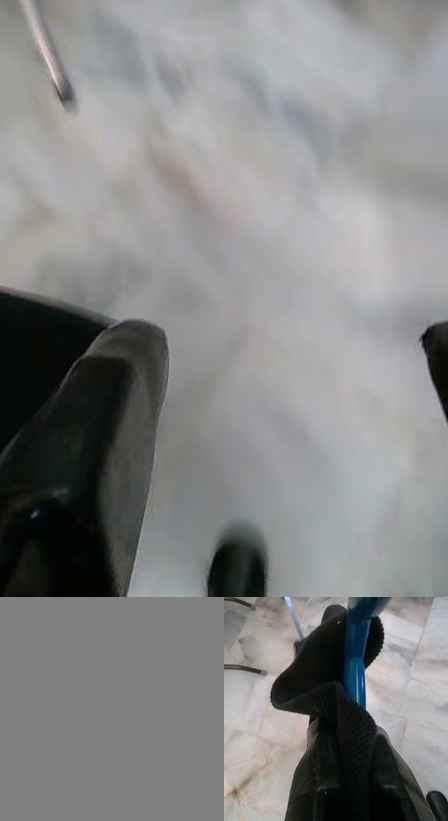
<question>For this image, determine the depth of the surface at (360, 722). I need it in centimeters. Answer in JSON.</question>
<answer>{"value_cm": 6.2}</answer>
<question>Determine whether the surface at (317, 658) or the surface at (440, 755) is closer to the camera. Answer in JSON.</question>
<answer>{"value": "surface at (317, 658)"}</answer>
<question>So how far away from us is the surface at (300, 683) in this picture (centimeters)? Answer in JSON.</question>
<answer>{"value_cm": 9.1}</answer>
